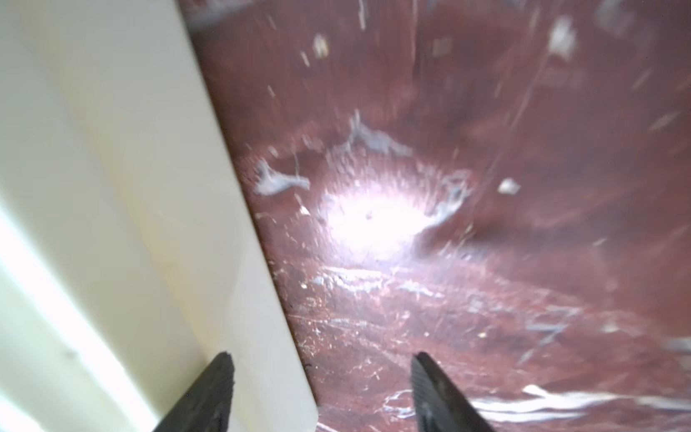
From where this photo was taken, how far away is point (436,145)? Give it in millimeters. 97 millimetres
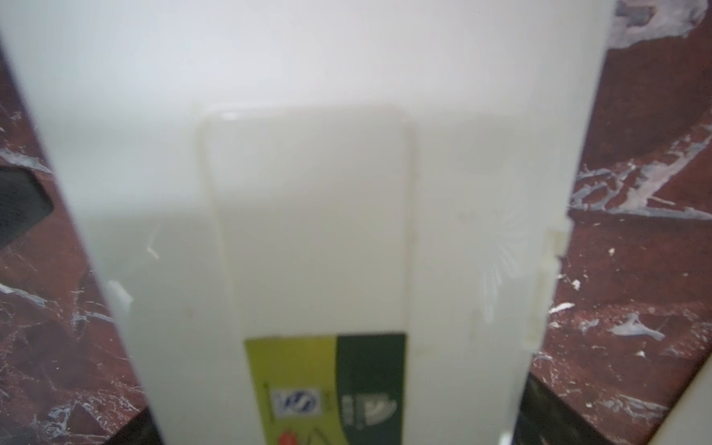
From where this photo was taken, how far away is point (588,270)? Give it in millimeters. 138 millimetres
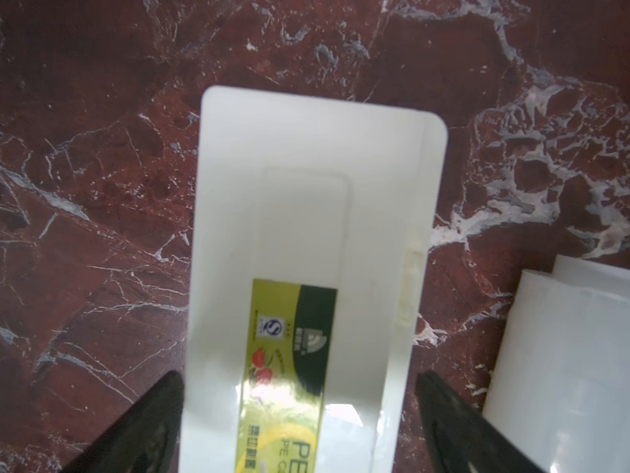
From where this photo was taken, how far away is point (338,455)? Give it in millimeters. 106 millimetres
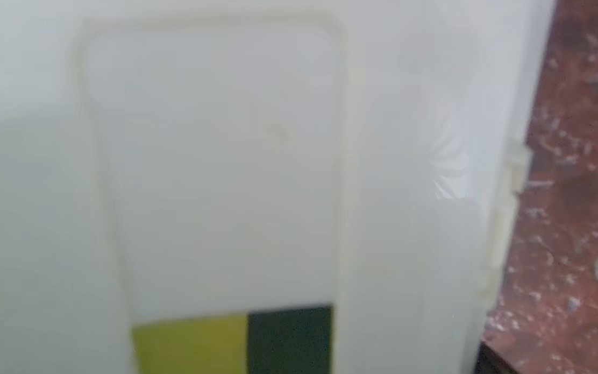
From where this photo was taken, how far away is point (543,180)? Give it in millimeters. 95 millimetres
